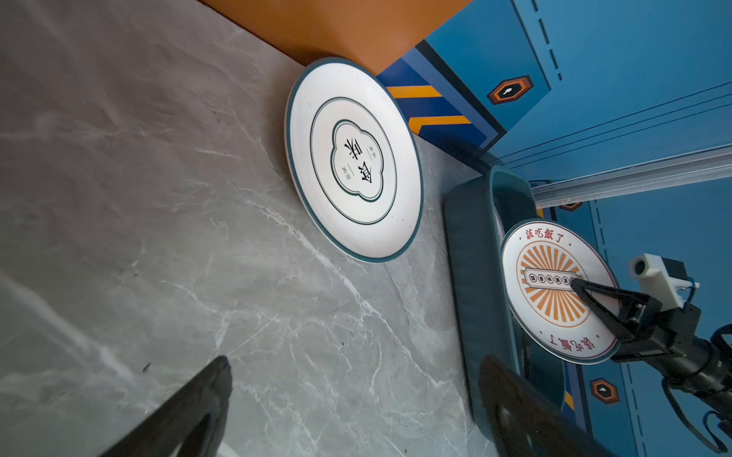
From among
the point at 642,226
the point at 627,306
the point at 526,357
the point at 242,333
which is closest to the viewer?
the point at 242,333

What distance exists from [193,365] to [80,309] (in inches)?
2.23

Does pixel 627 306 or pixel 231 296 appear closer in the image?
pixel 231 296

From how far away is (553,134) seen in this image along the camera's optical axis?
1.312 feet

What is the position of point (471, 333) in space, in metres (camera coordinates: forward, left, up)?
(0.330, -0.147, -0.131)

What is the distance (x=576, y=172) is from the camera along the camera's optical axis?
0.557m

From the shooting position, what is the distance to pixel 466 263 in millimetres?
332

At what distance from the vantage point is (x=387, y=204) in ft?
0.900

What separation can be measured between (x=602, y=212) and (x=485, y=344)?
503 mm

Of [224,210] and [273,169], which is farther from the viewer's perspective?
[273,169]

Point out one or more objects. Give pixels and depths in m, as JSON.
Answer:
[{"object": "tilted white orange-sunburst round plate", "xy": [546, 304], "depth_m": 0.346}]

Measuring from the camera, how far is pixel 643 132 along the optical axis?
40.1cm

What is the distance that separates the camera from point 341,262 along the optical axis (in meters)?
0.225

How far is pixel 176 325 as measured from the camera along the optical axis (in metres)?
0.138

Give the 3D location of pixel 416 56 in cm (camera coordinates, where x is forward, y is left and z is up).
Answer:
(24.6, -5.7, 15.1)

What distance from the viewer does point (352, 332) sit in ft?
0.733

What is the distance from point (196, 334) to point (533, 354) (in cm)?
54.7

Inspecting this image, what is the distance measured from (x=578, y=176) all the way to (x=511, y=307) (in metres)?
0.441
